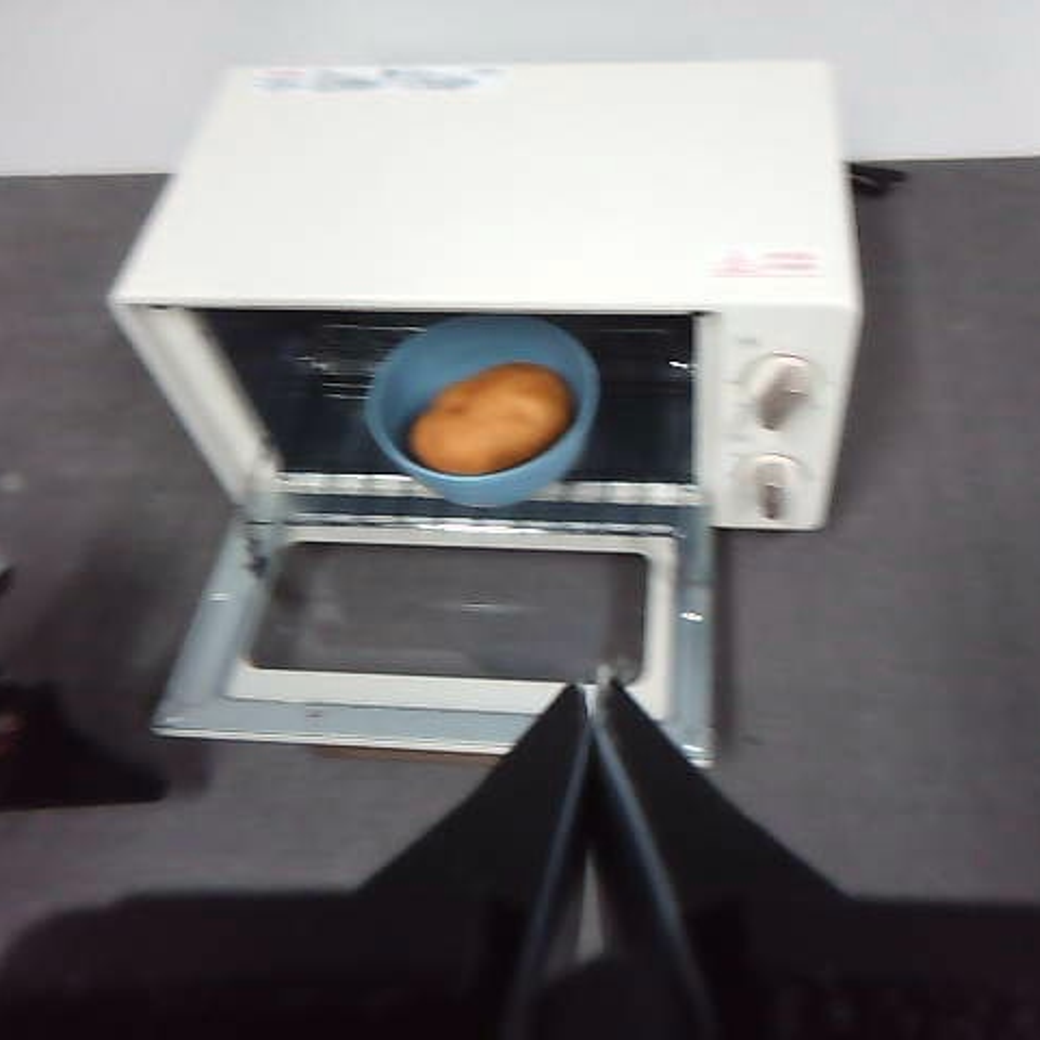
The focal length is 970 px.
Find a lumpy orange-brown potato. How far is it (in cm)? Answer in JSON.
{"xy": [492, 421], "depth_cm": 50.9}
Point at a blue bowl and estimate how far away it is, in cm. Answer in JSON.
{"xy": [449, 352], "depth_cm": 54.6}
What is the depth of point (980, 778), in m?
0.524
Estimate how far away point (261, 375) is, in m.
0.548
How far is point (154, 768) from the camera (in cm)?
54.6
